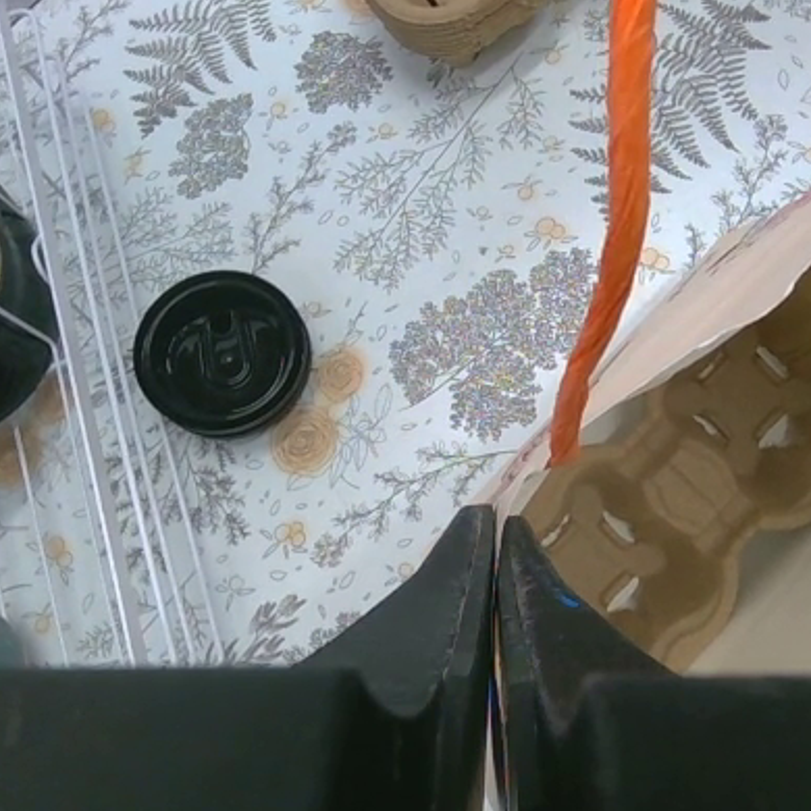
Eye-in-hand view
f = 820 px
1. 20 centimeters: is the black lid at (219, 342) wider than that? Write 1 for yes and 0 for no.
0
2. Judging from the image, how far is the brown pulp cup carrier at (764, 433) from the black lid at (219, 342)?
28.9 centimeters.
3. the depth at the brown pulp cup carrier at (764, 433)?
38.4 centimeters.
